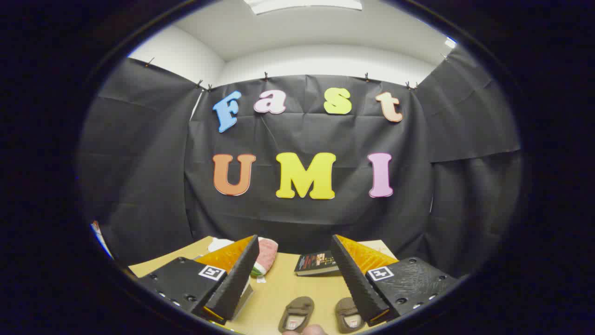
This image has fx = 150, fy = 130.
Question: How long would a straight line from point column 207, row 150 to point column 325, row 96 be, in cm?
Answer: 95.8 cm

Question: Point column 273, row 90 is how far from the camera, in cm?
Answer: 96.4 cm

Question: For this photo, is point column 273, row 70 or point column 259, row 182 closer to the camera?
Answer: point column 259, row 182

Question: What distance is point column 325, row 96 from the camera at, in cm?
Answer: 91.3 cm

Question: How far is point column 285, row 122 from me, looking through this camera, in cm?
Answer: 92.0 cm

